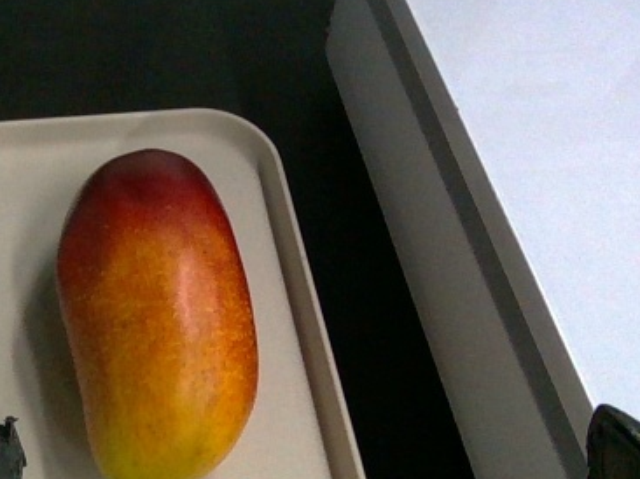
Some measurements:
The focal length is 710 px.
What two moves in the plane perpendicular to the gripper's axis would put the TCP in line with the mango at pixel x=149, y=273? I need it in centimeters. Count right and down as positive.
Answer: -3.5, 3.7
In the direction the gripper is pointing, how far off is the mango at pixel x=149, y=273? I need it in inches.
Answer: 4.2
